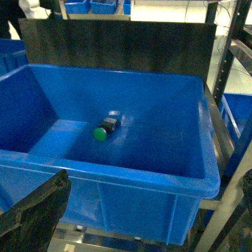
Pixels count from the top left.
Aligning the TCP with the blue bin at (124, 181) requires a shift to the left.
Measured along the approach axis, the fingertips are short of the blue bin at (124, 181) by 0.101 meters.
